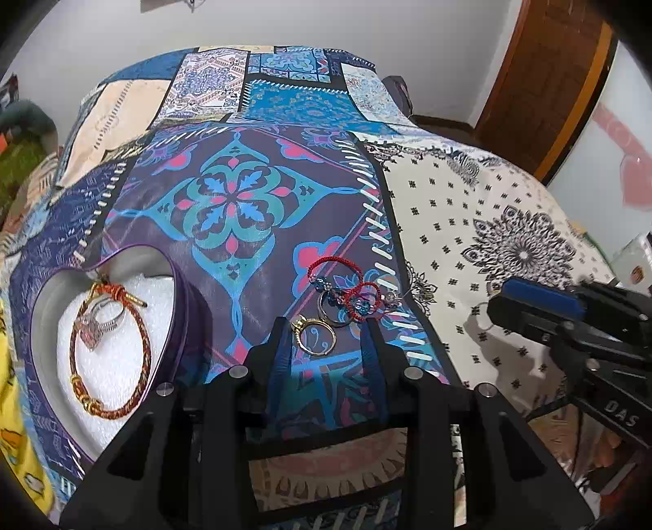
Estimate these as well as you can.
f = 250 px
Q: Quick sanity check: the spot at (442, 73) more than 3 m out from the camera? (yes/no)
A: No
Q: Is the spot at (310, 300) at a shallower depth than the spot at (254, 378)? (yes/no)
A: No
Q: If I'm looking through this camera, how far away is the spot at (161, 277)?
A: Depth: 0.095 m.
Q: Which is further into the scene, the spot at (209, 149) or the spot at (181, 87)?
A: The spot at (181, 87) is the farther one.
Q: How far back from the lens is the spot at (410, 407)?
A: Estimated at 0.064 m.
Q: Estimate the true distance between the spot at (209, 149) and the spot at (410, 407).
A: Around 0.200 m.
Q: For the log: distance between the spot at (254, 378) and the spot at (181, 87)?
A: Just about 0.579 m.
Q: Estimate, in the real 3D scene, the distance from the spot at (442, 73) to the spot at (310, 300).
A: It comes to 1.897 m.
